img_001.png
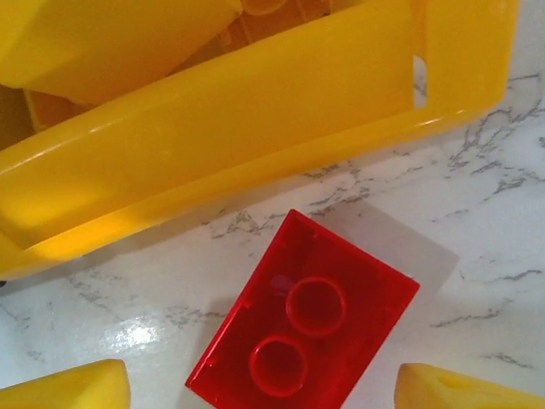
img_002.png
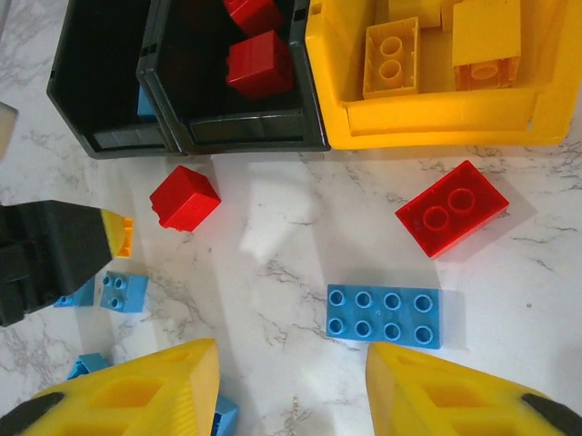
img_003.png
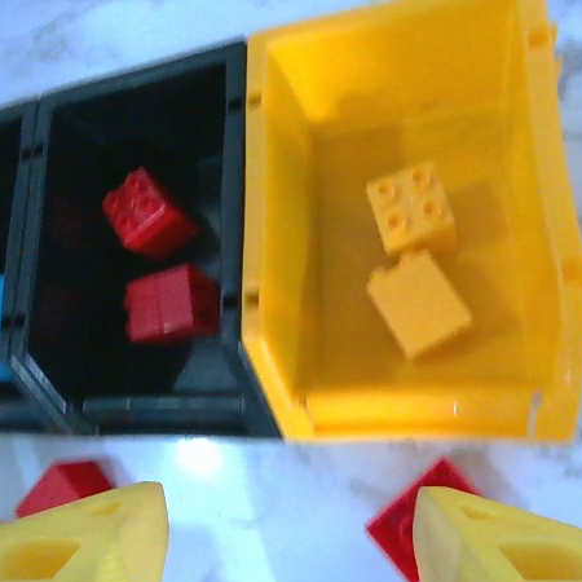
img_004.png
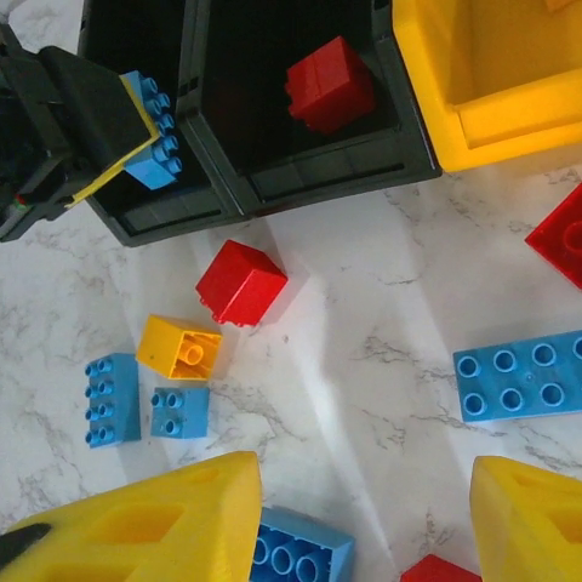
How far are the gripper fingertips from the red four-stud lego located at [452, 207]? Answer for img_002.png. Looks like 0.14 m.
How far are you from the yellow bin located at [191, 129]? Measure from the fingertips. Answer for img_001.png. 0.06 m away.
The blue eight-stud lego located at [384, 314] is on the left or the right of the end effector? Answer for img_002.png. From what I can see, right.
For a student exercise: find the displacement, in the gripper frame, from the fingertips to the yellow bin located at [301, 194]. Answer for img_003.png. 0.00 m right, 0.02 m up and 0.19 m forward to get there.
